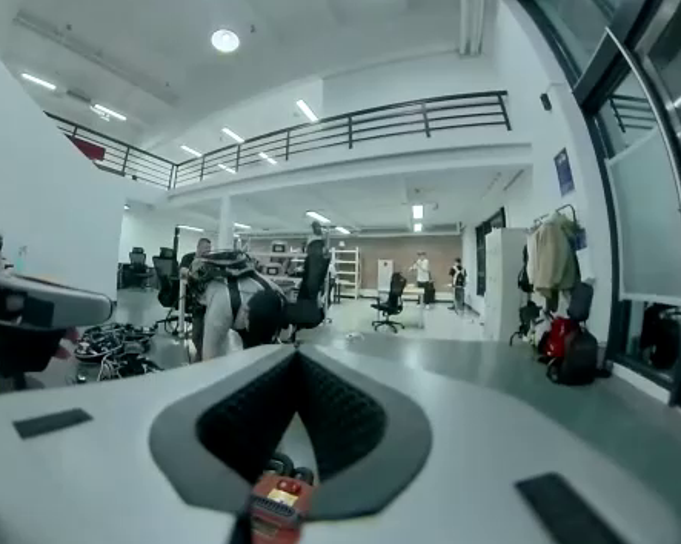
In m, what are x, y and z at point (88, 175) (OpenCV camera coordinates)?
(-4.039, -1.402, 2.169)

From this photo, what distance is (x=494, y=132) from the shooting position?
273.6 cm

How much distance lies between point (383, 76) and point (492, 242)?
362.2 centimetres

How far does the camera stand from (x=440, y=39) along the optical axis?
2.928 meters

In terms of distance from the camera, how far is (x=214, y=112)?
499.0cm

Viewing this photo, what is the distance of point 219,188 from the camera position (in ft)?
14.539

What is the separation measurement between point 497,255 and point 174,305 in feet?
15.988

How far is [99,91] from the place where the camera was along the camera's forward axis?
129.19 inches

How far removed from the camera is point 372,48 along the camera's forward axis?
3286 millimetres

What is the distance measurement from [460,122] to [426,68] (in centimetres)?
132.9

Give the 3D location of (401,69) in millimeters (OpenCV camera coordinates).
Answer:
(1333, -3680, 3360)

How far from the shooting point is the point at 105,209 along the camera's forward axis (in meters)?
2.666

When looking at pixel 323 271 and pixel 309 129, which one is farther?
pixel 309 129

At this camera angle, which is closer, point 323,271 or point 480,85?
point 323,271

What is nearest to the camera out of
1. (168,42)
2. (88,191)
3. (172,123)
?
(88,191)

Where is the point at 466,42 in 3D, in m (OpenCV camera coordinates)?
(2.470, -3.821, 2.707)

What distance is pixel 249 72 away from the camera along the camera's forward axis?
157.81 inches

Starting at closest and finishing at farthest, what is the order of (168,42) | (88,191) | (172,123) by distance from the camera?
(88,191)
(168,42)
(172,123)

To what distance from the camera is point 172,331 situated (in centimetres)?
256.0

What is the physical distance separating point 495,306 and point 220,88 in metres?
7.841

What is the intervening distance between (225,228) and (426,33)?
5603 mm

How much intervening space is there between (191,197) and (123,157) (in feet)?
7.611
